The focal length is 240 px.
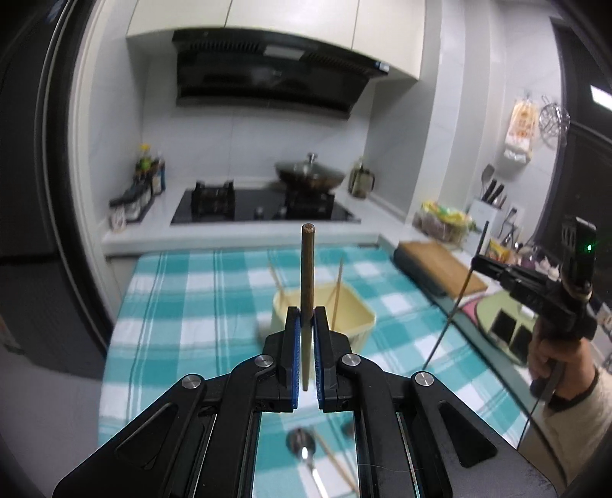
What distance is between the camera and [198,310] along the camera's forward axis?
0.511m

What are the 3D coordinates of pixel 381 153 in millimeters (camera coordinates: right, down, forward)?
(433, -560, 1192)

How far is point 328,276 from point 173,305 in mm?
449

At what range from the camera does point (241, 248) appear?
756 millimetres

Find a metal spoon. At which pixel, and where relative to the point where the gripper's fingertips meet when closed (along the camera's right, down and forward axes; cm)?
(303, 452), offset (0.0, 26.8, 13.6)

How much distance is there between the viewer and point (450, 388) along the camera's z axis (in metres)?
0.390

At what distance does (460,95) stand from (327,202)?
2.978 feet

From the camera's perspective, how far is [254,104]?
0.971 meters

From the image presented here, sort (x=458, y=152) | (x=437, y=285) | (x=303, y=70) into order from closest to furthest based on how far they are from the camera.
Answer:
(x=437, y=285)
(x=303, y=70)
(x=458, y=152)

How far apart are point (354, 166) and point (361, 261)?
797 millimetres

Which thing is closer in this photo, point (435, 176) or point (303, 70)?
point (303, 70)

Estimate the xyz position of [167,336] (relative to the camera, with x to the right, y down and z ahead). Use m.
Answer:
(-0.294, 0.177, 0.426)

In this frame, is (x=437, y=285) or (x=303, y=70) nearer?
(x=437, y=285)

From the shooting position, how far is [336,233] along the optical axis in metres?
0.859

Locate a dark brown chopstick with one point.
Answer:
(308, 276)

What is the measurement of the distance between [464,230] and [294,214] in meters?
0.774

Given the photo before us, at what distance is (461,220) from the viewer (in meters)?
0.832

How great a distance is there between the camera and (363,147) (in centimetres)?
132.8

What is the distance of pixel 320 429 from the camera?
31.8cm
